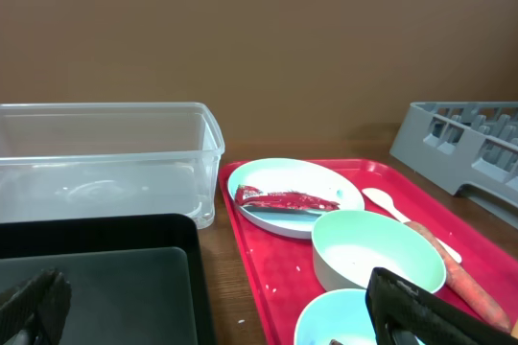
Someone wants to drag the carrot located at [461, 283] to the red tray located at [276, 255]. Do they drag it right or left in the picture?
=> left
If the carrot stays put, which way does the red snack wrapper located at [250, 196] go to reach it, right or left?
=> right
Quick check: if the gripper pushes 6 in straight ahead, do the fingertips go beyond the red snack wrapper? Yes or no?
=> No
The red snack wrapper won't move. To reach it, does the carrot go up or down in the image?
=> up
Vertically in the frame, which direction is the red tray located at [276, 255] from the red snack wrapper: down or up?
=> down
